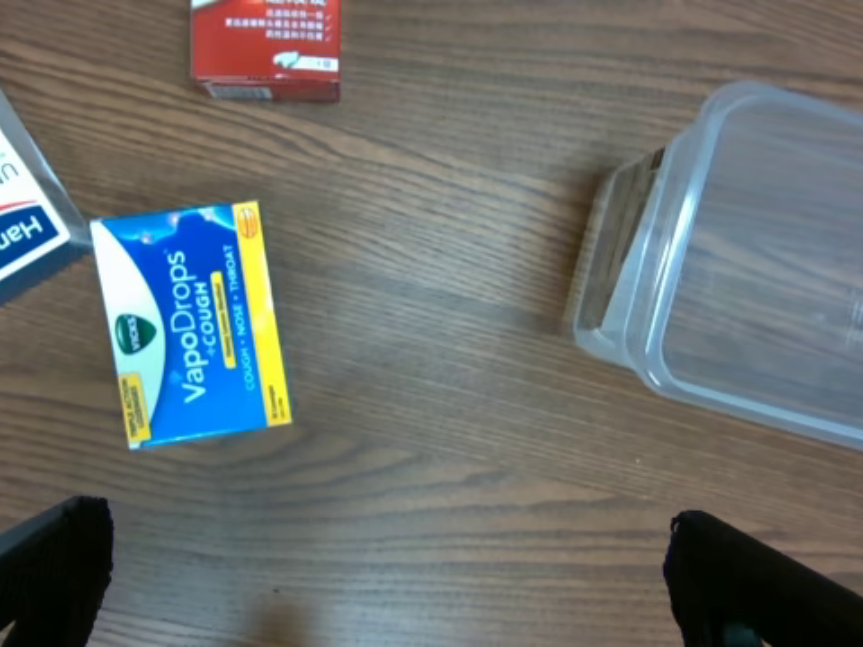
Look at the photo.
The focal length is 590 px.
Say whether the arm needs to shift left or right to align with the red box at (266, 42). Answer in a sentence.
The red box at (266, 42) lies to the gripper's left.
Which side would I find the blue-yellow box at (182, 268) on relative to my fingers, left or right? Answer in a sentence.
Relative to the end effector, the blue-yellow box at (182, 268) falls on the left.
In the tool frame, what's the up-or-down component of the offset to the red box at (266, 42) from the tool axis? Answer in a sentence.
Looking through the wrist camera, the vertical separation between the gripper's forward line and the red box at (266, 42) is 7.2 centimeters up.
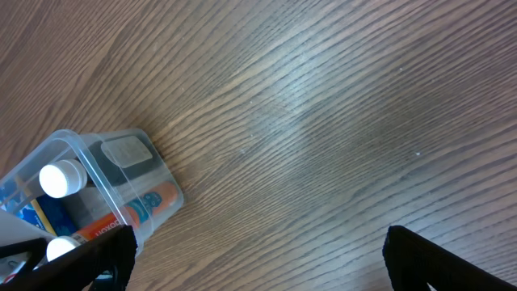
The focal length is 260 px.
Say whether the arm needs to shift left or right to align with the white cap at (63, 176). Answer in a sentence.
The white cap at (63, 176) lies to the gripper's left.
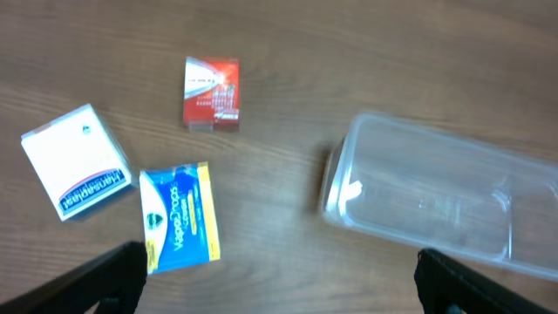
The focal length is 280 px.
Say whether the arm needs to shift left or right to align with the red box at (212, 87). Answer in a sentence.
The red box at (212, 87) lies to the gripper's left.
